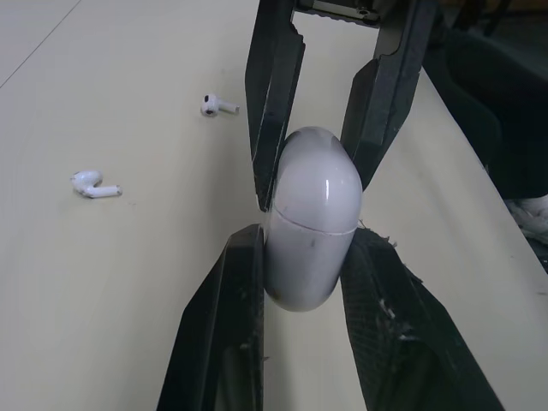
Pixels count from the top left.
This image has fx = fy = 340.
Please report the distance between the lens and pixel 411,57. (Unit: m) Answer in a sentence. Relative to the camera, pixel 411,57 sits at a depth of 0.090 m.
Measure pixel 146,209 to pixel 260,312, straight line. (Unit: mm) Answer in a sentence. Going straight from pixel 146,209 to pixel 260,312 covers 154 mm.
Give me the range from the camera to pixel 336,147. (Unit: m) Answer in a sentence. In this image, the depth of pixel 336,147 is roughly 0.079 m.
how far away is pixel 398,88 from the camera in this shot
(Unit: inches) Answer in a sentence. Pixel 398,88 sits 3.5 in from the camera.
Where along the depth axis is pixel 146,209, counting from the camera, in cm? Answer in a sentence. The depth of pixel 146,209 is 19.9 cm.
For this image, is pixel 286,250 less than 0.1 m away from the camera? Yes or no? yes
